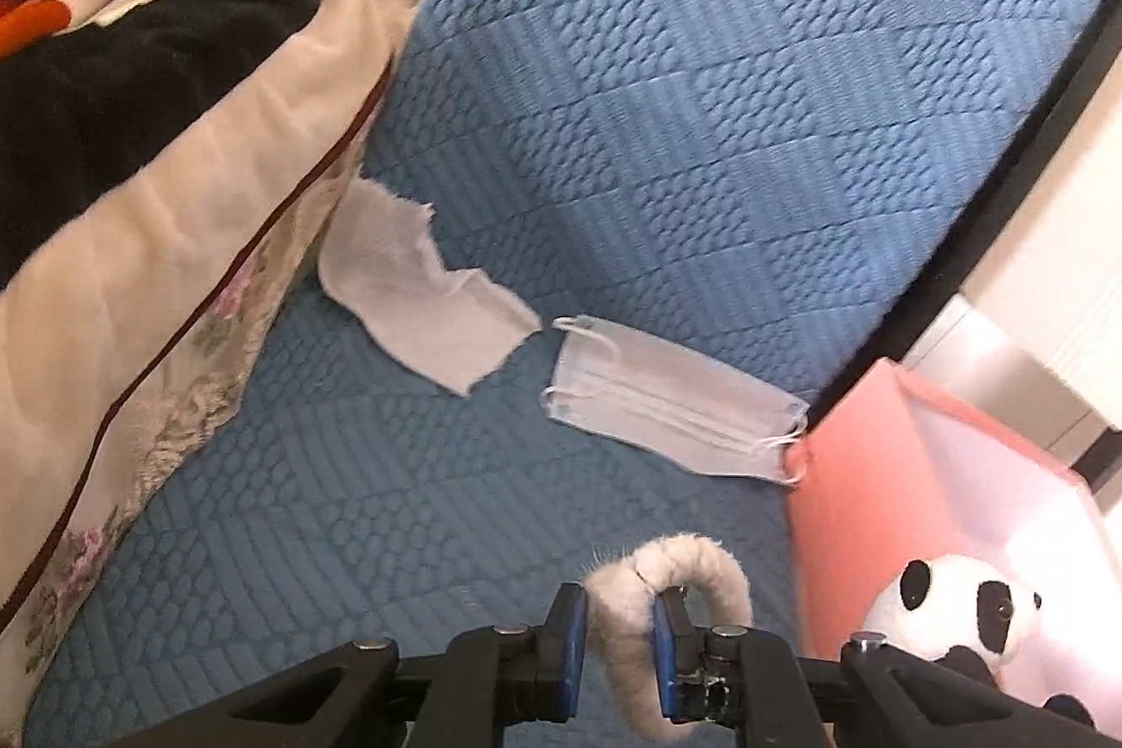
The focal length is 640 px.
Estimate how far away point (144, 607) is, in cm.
21.3
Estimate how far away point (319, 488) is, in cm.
29.4
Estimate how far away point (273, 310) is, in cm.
30.3
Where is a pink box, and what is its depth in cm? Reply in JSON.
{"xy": [909, 473], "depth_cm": 34.3}
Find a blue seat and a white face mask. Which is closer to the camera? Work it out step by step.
Blue seat: pixel (716, 138), depth ≈ 33.1 cm
White face mask: pixel (651, 393), depth ≈ 42.7 cm
Comparison: 33.1 < 42.7
Closer to the camera: blue seat
